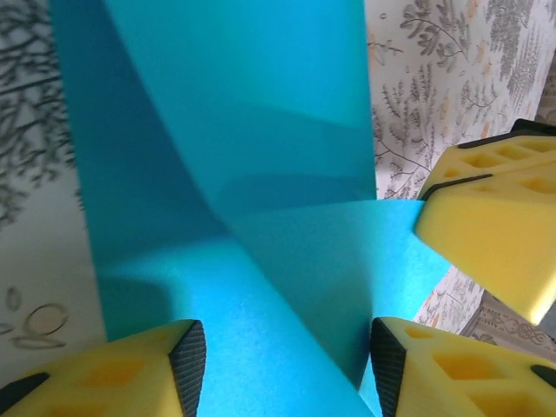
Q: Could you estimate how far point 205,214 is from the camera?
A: 3.7 in
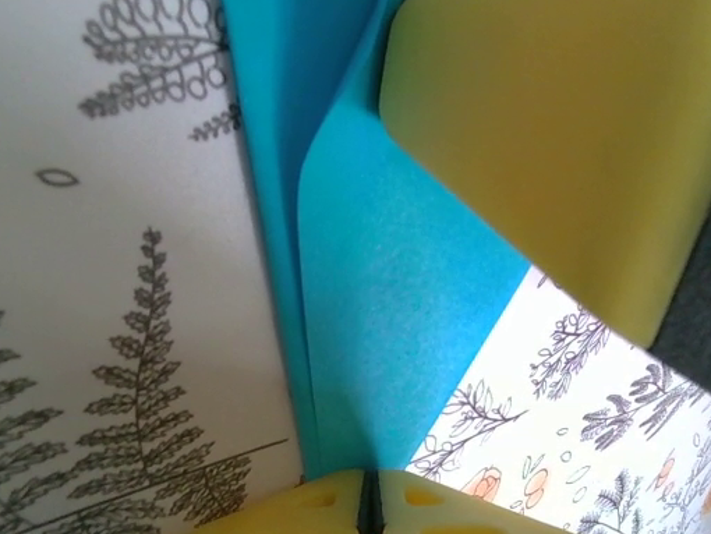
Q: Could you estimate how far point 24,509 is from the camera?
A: 2.3 in
